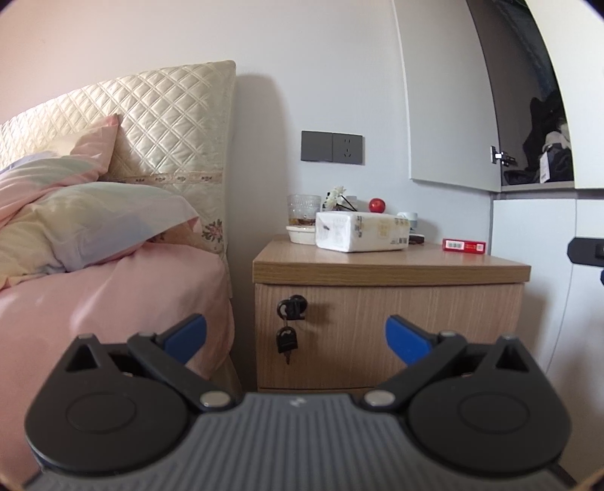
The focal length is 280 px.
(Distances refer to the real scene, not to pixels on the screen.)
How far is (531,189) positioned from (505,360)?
828 mm

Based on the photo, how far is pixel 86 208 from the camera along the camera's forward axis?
288mm

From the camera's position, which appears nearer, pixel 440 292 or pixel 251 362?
pixel 440 292

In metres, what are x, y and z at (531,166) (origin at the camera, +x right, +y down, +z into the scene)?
(0.800, -0.293, 0.682)

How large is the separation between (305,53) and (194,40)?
0.366 metres

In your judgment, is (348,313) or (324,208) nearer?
(348,313)

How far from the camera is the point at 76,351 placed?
6.6 cm

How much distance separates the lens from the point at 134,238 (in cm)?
35.3

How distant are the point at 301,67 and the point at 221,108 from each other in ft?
0.951

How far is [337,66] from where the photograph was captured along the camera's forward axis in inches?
27.70

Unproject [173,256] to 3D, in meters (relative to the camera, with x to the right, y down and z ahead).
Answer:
(-0.213, 0.009, 0.440)

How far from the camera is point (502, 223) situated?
72.3 centimetres

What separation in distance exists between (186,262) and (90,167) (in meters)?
0.316

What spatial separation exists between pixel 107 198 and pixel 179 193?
0.266 meters

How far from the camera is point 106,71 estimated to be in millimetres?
649

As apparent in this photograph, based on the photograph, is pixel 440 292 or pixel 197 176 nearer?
pixel 440 292

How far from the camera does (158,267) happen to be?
359mm

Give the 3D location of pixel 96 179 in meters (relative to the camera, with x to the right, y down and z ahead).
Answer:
(-0.454, -0.159, 0.489)

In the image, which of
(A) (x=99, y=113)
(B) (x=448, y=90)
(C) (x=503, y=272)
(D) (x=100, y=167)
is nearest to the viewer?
(C) (x=503, y=272)

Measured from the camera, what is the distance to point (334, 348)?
1.076 feet

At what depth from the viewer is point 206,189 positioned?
606 mm

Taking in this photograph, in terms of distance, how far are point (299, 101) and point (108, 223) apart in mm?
615

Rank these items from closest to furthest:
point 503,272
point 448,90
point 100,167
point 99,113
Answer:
point 503,272 → point 100,167 → point 99,113 → point 448,90
